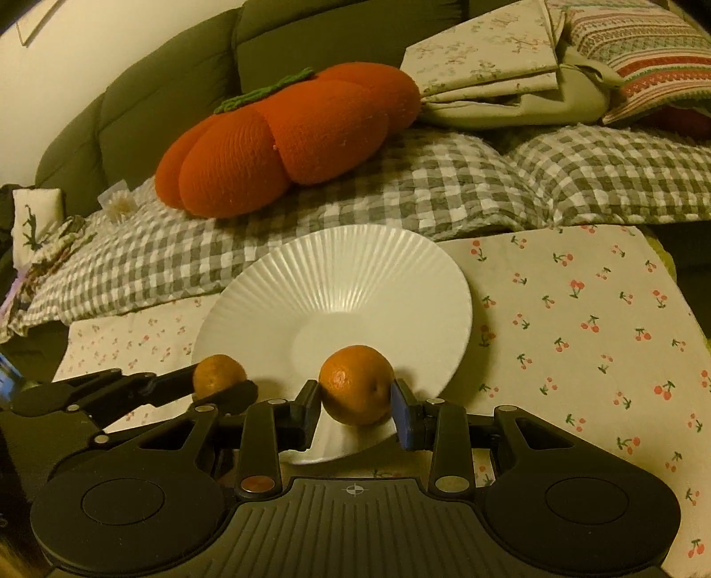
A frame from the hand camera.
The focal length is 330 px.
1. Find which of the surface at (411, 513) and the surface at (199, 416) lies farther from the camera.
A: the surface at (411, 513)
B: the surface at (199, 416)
B
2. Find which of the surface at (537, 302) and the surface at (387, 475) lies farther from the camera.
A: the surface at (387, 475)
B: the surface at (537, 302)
B
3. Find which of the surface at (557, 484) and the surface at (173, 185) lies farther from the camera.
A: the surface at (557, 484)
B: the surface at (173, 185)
B
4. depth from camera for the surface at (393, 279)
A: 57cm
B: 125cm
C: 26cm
C
